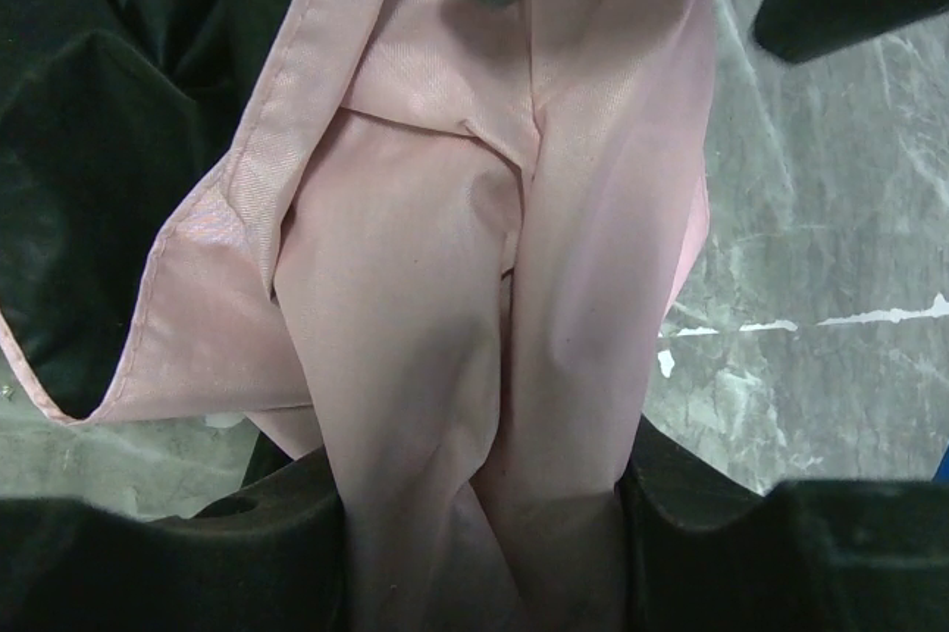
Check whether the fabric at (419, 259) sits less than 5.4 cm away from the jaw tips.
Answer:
Nope.
